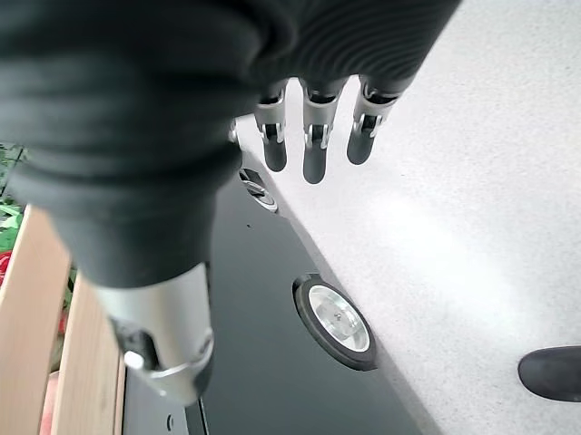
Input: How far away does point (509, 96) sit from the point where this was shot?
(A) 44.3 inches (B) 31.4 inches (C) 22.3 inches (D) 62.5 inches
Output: C
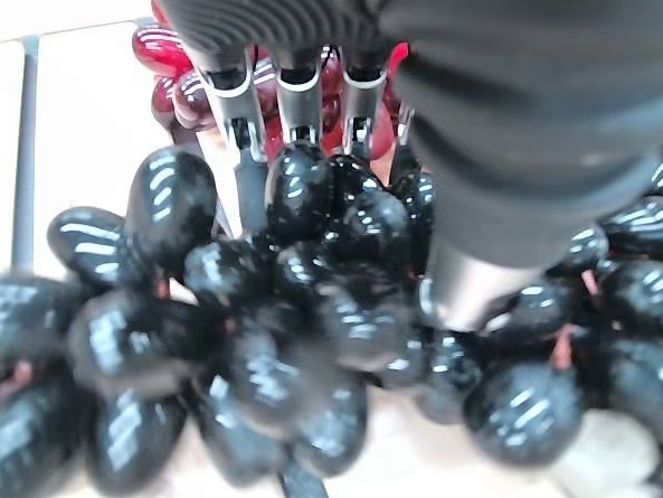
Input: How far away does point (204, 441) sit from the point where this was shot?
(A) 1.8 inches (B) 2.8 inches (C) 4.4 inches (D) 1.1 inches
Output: B
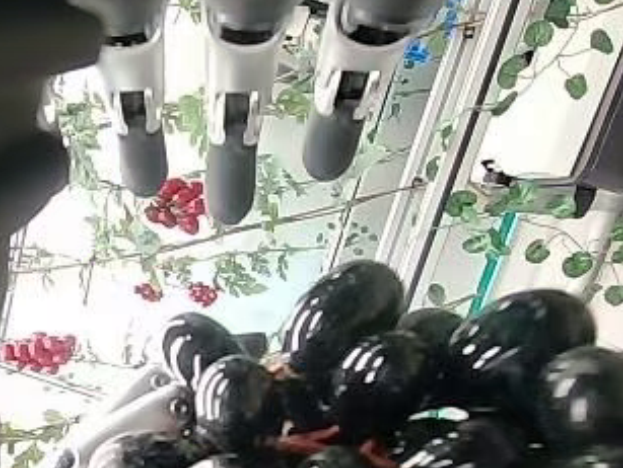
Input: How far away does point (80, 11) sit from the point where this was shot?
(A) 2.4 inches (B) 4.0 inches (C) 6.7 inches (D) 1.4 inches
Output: A
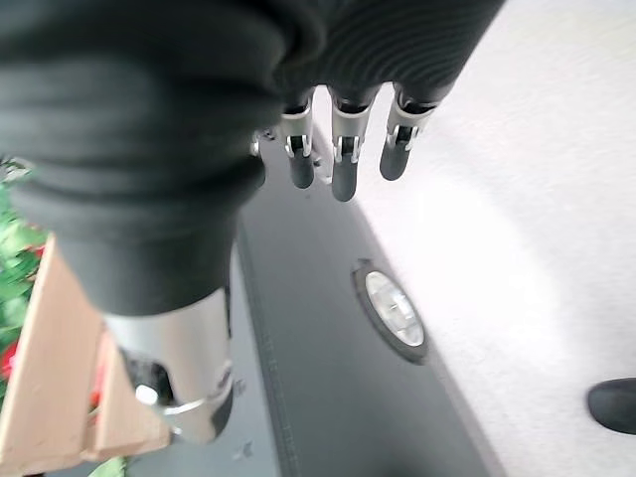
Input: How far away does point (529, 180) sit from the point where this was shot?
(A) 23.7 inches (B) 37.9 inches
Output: A
